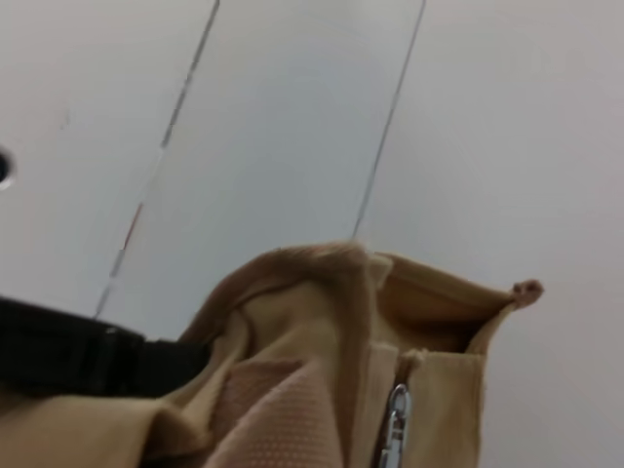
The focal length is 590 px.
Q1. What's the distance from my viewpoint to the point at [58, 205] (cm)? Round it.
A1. From the viewpoint of this photo, the point at [58, 205] is 76 cm away.

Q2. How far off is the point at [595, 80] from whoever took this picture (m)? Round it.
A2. Along the camera's viewing axis, the point at [595, 80] is 0.59 m out.

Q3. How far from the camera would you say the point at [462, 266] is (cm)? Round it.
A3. The z-distance from the camera to the point at [462, 266] is 60 cm.

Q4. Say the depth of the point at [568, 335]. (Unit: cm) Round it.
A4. Relative to the camera, the point at [568, 335] sits at a depth of 53 cm.

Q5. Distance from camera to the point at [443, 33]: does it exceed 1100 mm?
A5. no

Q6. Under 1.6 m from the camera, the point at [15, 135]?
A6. yes

